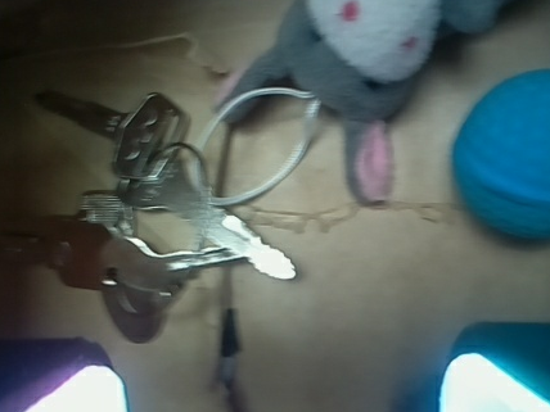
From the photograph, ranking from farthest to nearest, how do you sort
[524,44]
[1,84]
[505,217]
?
1. [1,84]
2. [524,44]
3. [505,217]

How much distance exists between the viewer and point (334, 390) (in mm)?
125

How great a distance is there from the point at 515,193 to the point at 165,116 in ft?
0.329

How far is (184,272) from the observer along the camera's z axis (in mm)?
131

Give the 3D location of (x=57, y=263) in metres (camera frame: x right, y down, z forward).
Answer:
(-0.073, 0.019, 0.138)

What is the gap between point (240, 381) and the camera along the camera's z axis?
0.424 ft

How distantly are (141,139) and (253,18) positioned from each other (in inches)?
2.03

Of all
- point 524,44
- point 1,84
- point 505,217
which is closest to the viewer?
point 505,217

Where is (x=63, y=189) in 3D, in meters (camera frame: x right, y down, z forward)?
(-0.071, -0.006, 0.139)

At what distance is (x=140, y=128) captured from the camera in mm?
135

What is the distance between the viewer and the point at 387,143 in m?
0.124

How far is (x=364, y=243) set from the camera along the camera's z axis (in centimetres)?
12.6

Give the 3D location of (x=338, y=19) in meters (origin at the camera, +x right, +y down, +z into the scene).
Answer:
(0.014, -0.041, 0.094)

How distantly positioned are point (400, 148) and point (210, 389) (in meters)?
0.094

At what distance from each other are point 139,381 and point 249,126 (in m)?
0.089

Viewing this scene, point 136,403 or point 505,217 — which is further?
point 136,403

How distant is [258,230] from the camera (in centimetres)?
13.0

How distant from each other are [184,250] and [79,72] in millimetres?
71

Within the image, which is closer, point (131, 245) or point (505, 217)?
point (505, 217)

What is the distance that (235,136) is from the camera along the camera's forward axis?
132 mm

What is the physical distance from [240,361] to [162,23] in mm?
110

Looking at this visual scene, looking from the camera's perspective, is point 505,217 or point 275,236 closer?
point 505,217

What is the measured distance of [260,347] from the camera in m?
0.129
